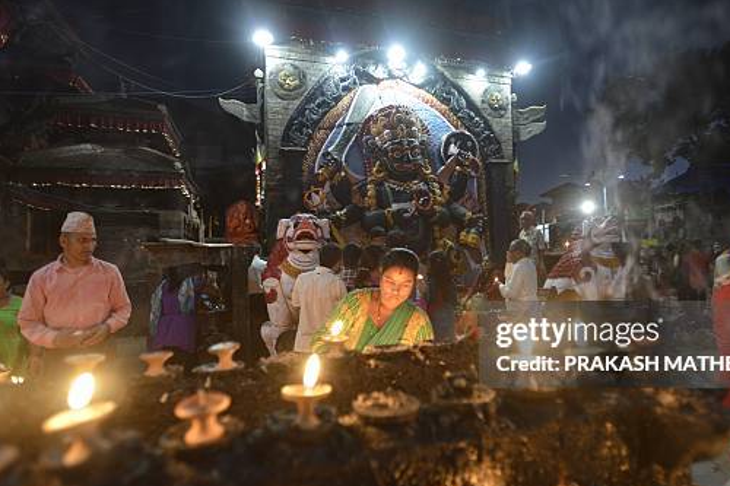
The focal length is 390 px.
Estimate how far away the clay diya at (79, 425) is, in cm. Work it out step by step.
Edge pixels: (96, 378), (42, 460)
Actual span ≈ 33.7 cm
Apparent span = √((96 - 42)² + (460 - 378)²) = 98 px
Distance = focal length · actual span / apparent span = 390 · 33.7 / 98 = 134.1 cm
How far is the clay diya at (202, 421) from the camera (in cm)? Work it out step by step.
Edge pixels: (174, 406), (229, 406)
Actual span ≈ 19.2 cm
Apparent span = 229 - 174 = 55 px
Distance = focal length · actual span / apparent span = 390 · 19.2 / 55 = 136.1 cm
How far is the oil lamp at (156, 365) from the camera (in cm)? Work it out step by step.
Edge pixels: (140, 355), (172, 355)
Actual span ≈ 16.7 cm
Apparent span = 172 - 140 = 32 px
Distance = focal length · actual span / apparent span = 390 · 16.7 / 32 = 203.5 cm
